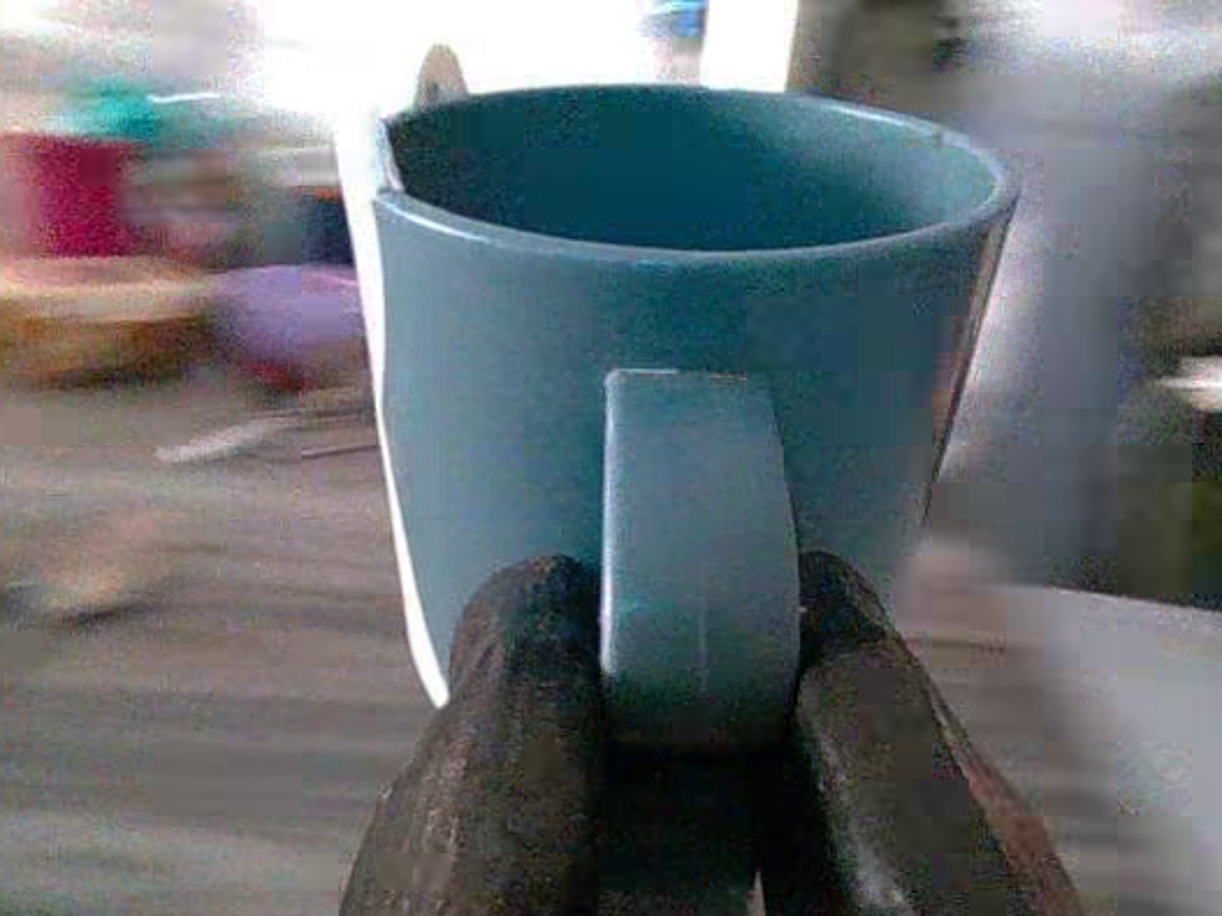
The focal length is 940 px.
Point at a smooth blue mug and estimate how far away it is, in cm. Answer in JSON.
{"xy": [680, 374], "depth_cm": 8.4}
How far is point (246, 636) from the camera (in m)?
0.344
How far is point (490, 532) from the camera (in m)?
0.103
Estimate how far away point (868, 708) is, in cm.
6.7
